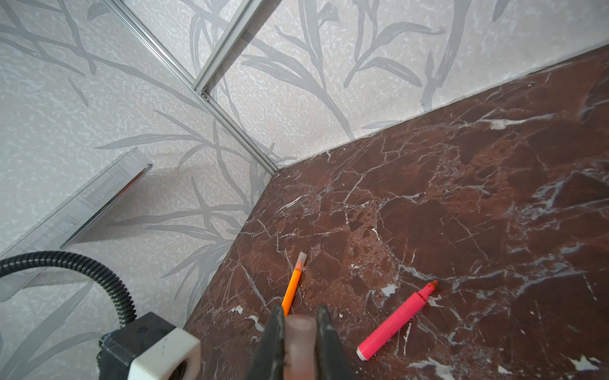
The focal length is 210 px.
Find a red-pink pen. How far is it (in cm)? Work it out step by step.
Pixel: (413, 305)
Endpoints: (359, 357), (437, 281)
Apparent size = √((437 - 359)² + (357 - 281)²) = 109 px
Physical size ≈ 12.3 cm
Distance from the camera = focal length × physical size / apparent size = 210 × 12.3 / 109 = 23.7 cm
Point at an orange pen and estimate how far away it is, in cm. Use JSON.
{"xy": [288, 297], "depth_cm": 38.5}
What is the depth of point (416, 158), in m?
0.402
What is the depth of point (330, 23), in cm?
45.7
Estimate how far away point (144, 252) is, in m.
0.612
